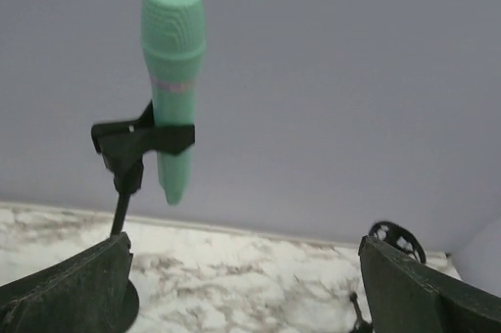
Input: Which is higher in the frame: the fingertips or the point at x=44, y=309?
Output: the fingertips
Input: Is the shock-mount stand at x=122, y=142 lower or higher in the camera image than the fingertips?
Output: higher
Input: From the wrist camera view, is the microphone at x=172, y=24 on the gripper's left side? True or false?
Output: true
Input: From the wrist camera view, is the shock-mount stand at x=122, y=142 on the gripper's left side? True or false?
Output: true
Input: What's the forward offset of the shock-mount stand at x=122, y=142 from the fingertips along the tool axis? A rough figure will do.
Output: 15 centimetres
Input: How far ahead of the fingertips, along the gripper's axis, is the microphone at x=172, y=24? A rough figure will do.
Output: 16 centimetres
